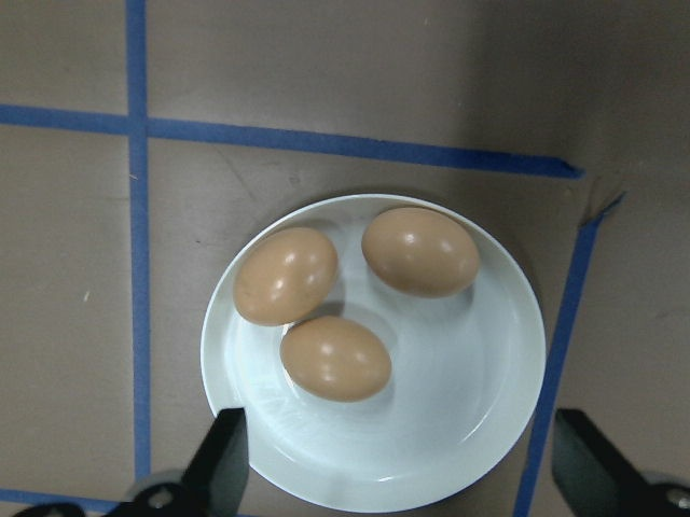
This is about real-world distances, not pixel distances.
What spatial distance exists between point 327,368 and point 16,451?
0.724ft

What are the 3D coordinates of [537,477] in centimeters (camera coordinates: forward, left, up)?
(30.6, -11.5, -13.4)

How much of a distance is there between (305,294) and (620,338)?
0.180 m

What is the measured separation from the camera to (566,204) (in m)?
0.260

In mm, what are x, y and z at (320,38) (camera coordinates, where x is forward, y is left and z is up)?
(241, 14, 107)

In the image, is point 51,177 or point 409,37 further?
point 51,177

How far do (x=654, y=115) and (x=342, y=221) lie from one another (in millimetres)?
164

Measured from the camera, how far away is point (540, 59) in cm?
24.1

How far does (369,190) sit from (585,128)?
0.112 m

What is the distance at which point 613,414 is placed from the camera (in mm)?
293

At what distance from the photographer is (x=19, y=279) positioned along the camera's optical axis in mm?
281

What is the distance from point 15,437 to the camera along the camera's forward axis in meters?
0.309

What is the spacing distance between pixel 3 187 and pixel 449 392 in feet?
0.882

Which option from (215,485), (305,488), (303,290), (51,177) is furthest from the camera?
(305,488)

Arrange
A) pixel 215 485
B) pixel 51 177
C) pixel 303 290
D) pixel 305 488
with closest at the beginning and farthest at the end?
1. pixel 215 485
2. pixel 303 290
3. pixel 51 177
4. pixel 305 488

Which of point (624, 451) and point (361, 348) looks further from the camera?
point (624, 451)

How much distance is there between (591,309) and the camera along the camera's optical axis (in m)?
0.276

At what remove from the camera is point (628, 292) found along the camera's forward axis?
272 mm

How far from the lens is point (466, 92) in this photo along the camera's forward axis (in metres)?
0.246

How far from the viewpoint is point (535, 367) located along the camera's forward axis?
268 mm

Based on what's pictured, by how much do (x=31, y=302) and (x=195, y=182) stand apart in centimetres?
12.1

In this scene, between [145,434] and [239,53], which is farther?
[145,434]

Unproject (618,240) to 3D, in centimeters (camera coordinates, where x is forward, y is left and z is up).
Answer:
(26.5, -14.3, 1.0)
